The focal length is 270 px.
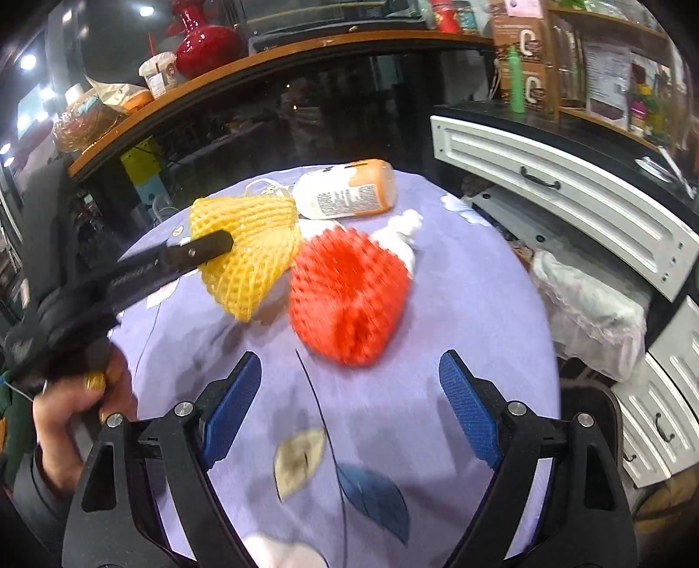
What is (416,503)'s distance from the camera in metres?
0.101

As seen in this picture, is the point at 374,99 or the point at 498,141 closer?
the point at 498,141

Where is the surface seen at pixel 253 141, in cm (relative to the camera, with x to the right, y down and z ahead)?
(-63.9, -93.1, 151.9)

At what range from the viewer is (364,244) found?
0.140 metres

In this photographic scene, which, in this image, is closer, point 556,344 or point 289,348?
point 289,348

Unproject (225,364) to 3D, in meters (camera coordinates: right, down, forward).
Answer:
(-0.102, 0.067, 0.195)

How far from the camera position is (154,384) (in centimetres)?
19.0

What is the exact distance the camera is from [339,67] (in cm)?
143.0

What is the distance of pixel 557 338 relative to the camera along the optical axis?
0.521m

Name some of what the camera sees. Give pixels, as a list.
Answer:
- black trash bin [603,402]
- orange-red foam net [350,297]

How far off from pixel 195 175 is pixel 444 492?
1644 millimetres

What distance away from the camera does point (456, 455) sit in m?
0.115

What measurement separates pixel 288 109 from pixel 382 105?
111.0cm

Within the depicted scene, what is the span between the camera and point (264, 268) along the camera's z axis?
18.0 centimetres

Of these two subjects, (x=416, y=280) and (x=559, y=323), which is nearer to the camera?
(x=416, y=280)

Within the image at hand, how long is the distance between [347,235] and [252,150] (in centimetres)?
167.8

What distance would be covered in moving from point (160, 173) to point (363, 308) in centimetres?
147.0

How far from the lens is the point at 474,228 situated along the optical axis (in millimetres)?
244
